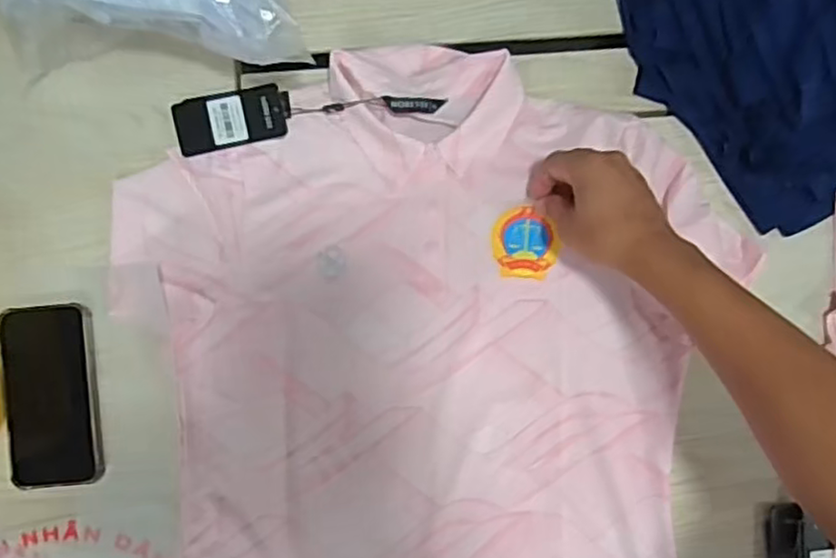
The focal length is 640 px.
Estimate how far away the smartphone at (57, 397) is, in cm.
58.2
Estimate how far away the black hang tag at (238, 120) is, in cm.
58.6
